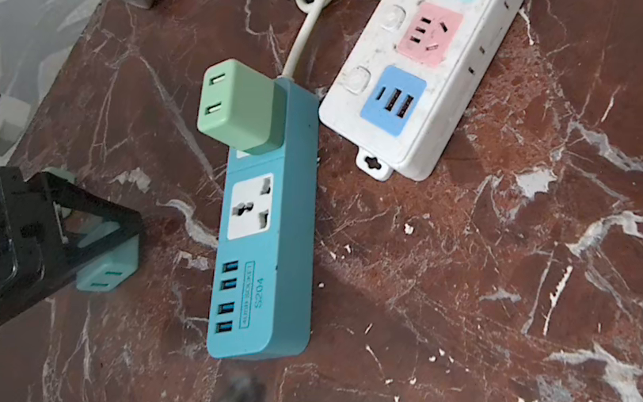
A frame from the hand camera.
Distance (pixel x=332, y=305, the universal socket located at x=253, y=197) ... 79 millimeters.
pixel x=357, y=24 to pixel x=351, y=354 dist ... 206 millimeters.
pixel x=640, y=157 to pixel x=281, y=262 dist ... 205 millimeters.
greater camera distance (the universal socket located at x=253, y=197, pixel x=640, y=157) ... The universal socket located at x=253, y=197.
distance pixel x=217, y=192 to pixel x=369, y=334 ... 170 millimeters.
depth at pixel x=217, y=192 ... 429 millimeters.
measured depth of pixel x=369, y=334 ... 316 millimeters.
